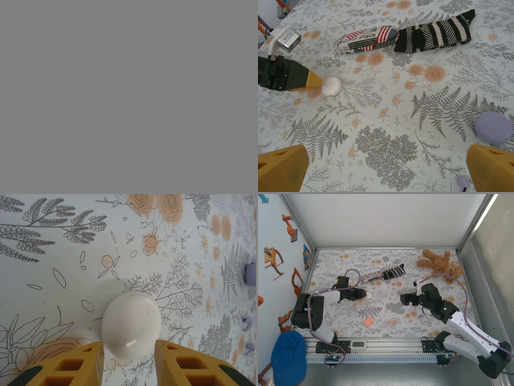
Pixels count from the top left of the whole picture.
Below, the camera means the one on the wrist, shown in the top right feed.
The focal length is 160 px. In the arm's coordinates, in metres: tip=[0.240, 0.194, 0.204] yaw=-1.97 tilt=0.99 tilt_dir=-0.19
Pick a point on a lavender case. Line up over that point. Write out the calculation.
Lavender case: at (494, 127)
Where the gripper would land: (422, 170)
Offset right in the picture ≈ 0.114 m
Offset up in the picture ≈ 0.054 m
Picture right, in the arm's axes = (cos(yaw), sin(yaw)) = (cos(-1.97), sin(-1.97)) = (-0.389, -0.921)
Picture up, in the arm's axes = (-sin(yaw), cos(yaw)) = (0.921, -0.389)
Move = offset right × picture right + offset up × picture up = 0.114 × (-0.389, -0.921) + 0.054 × (0.921, -0.389) = (0.005, -0.126) m
New position = tip + move = (0.240, 0.194) + (0.005, -0.126) = (0.245, 0.068) m
Length of the move = √(0.005² + (-0.126)²) = 0.126 m
Lined up before the move (within 0.02 m)? 0.126 ≥ 0.02, so no
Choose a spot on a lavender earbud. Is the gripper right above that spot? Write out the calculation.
Lavender earbud: at (463, 182)
Where the gripper would land: (422, 170)
Offset right in the picture ≈ 0.058 m
Offset up in the picture ≈ -0.018 m
Picture right, in the arm's axes = (cos(yaw), sin(yaw)) = (cos(-1.97), sin(-1.97)) = (-0.389, -0.921)
Picture up, in the arm's axes = (-sin(yaw), cos(yaw)) = (0.921, -0.389)
Move = offset right × picture right + offset up × picture up = 0.058 × (-0.389, -0.921) + (-0.018) × (0.921, -0.389) = (-0.039, -0.046) m
New position = tip + move = (0.240, 0.194) + (-0.039, -0.046) = (0.201, 0.148) m
Length of the move = √((-0.039)² + (-0.046)²) = 0.060 m
Lined up (within 0.02 m)? 0.060 ≥ 0.02, so no
